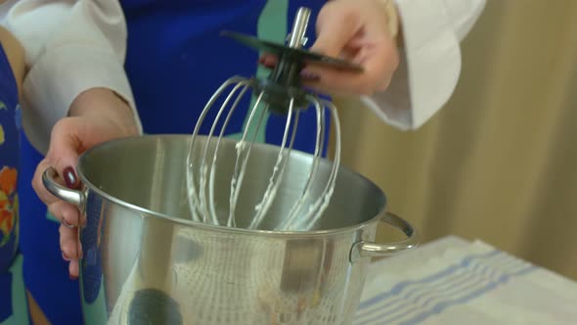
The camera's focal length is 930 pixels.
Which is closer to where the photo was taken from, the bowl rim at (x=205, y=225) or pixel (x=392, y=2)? The bowl rim at (x=205, y=225)
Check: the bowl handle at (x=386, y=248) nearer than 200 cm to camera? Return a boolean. True
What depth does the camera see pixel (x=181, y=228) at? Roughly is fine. 60 cm
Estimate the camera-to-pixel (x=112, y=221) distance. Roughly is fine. 63 cm
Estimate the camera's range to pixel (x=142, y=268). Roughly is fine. 63 cm
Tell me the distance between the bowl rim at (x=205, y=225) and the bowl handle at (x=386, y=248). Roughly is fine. 15 cm
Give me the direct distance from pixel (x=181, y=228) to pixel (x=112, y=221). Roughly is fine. 6 cm
